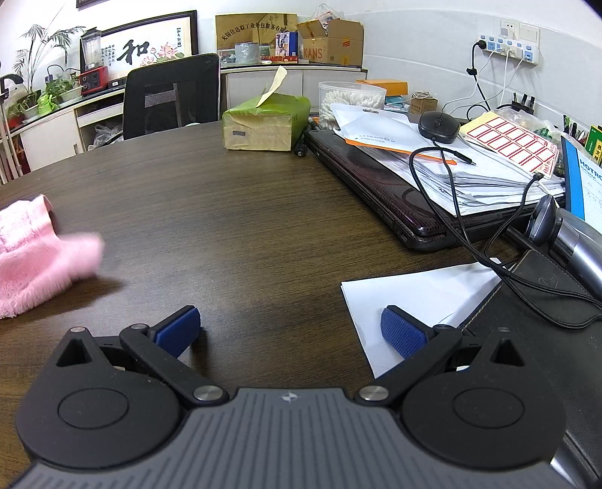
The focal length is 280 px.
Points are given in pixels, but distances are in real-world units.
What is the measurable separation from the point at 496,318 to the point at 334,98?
15.35 inches

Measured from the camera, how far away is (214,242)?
0.21 metres

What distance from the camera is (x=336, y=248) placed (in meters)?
0.21

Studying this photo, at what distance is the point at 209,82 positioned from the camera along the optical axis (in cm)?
85.1

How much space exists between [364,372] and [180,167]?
1.017 feet

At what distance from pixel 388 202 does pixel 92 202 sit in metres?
0.32

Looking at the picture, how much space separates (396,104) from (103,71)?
1697 mm

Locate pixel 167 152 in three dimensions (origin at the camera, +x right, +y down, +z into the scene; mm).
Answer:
(-187, -141, 374)

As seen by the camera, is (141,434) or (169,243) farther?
(169,243)

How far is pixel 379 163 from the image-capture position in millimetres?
267

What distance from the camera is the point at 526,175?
9.84 inches

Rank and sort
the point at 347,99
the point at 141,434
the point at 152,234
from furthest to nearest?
the point at 347,99 > the point at 152,234 > the point at 141,434

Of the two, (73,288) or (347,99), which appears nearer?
(73,288)

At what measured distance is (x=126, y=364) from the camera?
3.11 inches

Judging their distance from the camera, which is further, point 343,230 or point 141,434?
point 343,230

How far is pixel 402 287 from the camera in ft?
0.57

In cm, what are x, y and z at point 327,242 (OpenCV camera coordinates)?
(2.6, -0.3, 21.3)

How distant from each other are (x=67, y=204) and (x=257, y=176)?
24.8cm

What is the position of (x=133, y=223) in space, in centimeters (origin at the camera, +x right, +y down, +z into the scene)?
(-14.9, -2.2, 23.3)

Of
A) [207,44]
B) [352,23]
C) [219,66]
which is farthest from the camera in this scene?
[207,44]

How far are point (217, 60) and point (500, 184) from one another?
38.20 inches

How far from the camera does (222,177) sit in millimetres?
300

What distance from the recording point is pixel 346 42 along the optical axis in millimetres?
1331
